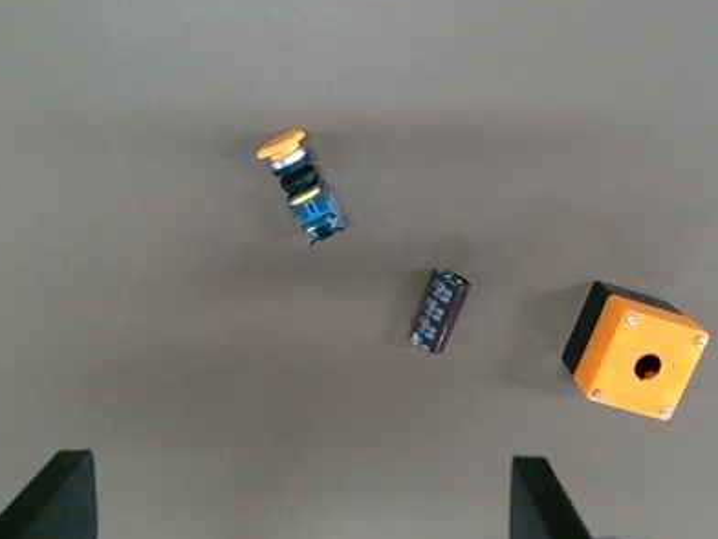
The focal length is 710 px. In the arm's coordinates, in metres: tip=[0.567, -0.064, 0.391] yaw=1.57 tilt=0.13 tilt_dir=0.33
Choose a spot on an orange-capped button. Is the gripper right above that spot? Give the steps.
Orange-capped button: pixel (304, 189)
Spot straight below the gripper: (314, 178)
Offset right in the picture ~ -0.007 m
Offset up in the picture ~ -0.007 m
Picture right, in the arm's axes = (cos(yaw), sin(yaw)) = (cos(1.57), sin(1.57)) = (0.001, 1.000)
Picture up, in the arm's axes = (-sin(yaw), cos(yaw)) = (-1.000, 0.001)
Move = offset right * picture right + offset up * picture up = -0.007 * (0.001, 1.000) + (-0.007) * (-1.000, 0.001) = (0.007, -0.007) m
Target = tip + move = (0.567, -0.064) + (0.007, -0.007) = (0.574, -0.071) m
Length of the move = sqrt(0.007**2 + (-0.007)**2) = 0.010 m
Lined up (within 0.02 m)? 0.010 < 0.02, so yes
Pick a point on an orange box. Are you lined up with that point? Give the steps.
Orange box: pixel (636, 351)
Spot straight below the gripper: (314, 178)
Offset right in the picture ~ 0.237 m
Offset up in the picture ~ -0.129 m
Picture right, in the arm's axes = (cos(yaw), sin(yaw)) = (cos(1.57), sin(1.57)) = (0.001, 1.000)
Picture up, in the arm's axes = (-sin(yaw), cos(yaw)) = (-1.000, 0.001)
Move = offset right * picture right + offset up * picture up = 0.237 * (0.001, 1.000) + (-0.129) * (-1.000, 0.001) = (0.129, 0.237) m
Target = tip + move = (0.567, -0.064) + (0.129, 0.237) = (0.696, 0.173) m
Length of the move = sqrt(0.129**2 + 0.237**2) = 0.270 m
Lined up (within 0.02 m)? 0.270 >= 0.02, so no
